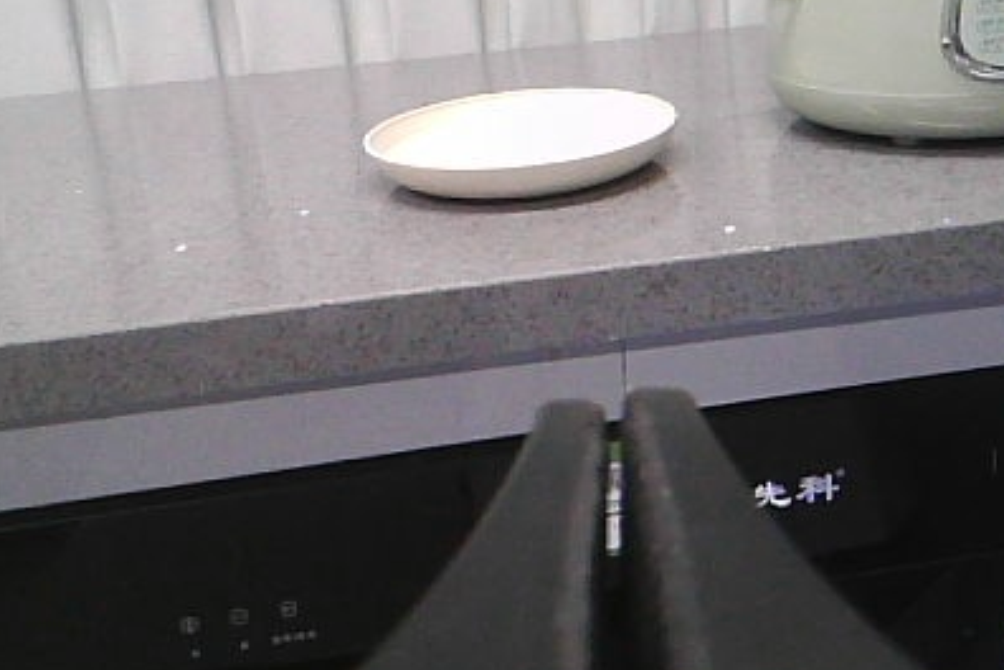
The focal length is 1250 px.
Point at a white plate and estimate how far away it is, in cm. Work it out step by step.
Pixel: (523, 140)
Edges: (363, 143), (665, 143)
Size in pixels = 665 − 363 = 302 px
Real size ≈ 18.8 cm
Distance from the camera = focal length × real size / size in pixels = 1250 × 18.8 / 302 = 77.8 cm
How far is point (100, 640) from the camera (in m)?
0.631
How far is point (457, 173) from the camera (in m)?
0.704
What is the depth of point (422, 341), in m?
0.607
